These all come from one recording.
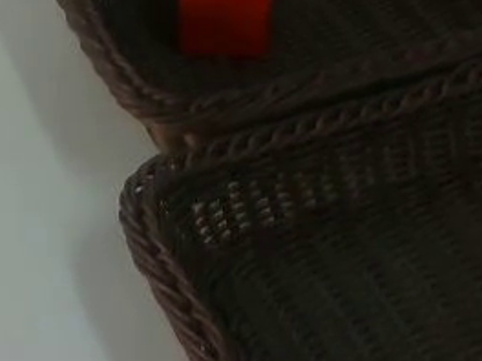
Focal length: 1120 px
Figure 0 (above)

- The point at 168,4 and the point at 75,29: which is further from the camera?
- the point at 168,4
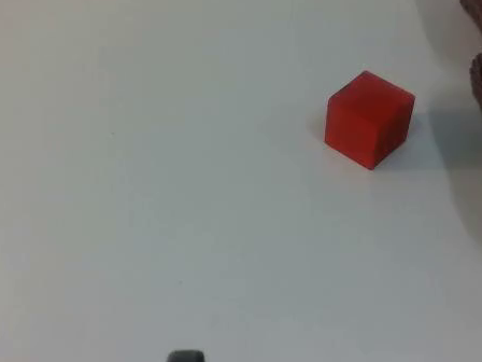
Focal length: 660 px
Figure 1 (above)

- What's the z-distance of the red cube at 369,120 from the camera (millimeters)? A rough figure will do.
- ~514 millimeters
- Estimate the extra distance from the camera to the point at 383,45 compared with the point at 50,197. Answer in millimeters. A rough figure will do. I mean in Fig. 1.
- ~123 millimeters
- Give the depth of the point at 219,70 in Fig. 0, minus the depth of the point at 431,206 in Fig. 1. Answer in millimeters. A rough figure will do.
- 105 millimeters
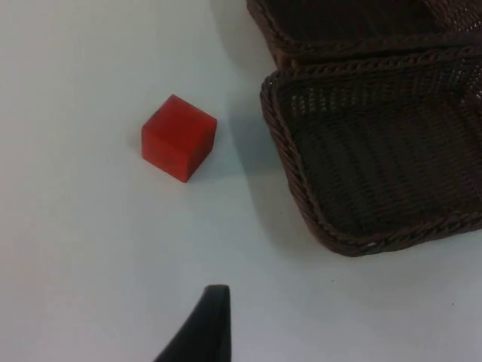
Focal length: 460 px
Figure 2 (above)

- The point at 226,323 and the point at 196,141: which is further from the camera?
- the point at 196,141
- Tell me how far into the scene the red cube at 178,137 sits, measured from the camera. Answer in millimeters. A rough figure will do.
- ~401 millimeters
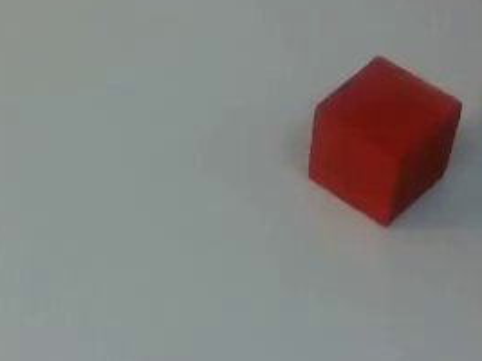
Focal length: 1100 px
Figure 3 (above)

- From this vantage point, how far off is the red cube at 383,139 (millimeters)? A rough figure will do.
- ~515 millimeters
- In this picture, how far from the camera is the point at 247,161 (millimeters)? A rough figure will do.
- ~573 millimeters
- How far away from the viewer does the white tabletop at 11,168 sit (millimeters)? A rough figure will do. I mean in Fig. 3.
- ~566 millimeters
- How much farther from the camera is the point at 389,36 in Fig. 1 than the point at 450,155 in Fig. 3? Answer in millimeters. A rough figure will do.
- 110 millimeters
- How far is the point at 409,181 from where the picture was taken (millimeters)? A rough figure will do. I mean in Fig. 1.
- ~536 millimeters
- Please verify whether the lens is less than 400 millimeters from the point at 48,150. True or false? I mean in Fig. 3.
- false
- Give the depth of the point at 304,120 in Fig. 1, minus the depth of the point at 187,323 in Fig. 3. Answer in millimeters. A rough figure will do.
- 86 millimeters
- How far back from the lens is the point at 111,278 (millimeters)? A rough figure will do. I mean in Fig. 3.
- ~519 millimeters
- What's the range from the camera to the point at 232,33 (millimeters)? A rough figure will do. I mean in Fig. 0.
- ~613 millimeters
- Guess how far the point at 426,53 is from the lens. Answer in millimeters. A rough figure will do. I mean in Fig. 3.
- ~630 millimeters
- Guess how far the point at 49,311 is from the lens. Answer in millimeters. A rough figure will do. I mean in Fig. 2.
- ~361 millimeters
